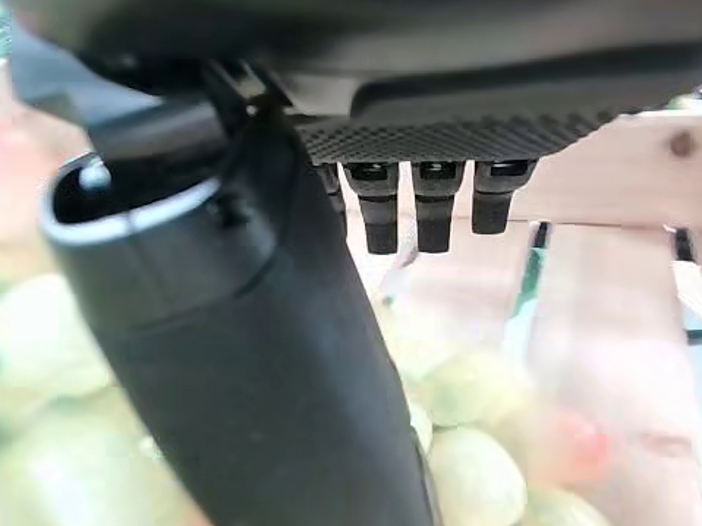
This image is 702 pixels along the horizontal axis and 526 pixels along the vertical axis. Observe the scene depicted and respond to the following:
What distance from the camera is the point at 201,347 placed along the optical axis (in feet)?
0.202

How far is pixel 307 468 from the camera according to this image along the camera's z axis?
7.2 centimetres

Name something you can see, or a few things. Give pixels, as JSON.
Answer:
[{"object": "grapes", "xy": [474, 473]}]

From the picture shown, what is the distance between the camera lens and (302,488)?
0.073 meters

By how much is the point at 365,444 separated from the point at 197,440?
0.088ft

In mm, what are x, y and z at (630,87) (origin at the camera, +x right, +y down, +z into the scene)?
(35, -22, 53)

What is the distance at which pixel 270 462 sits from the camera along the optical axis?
0.229ft

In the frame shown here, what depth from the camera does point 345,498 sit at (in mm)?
76

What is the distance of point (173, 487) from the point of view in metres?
0.129

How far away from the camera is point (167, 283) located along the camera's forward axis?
57 mm

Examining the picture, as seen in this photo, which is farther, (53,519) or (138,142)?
(53,519)

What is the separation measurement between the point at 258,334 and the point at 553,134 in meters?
0.056

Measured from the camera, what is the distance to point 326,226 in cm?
6.8

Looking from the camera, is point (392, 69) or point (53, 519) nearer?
point (392, 69)

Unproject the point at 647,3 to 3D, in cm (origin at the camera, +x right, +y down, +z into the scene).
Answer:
(3.0, -2.7, 4.4)

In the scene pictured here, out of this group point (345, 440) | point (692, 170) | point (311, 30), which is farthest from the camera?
point (692, 170)

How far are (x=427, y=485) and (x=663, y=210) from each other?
0.251 m

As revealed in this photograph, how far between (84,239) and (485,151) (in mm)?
65
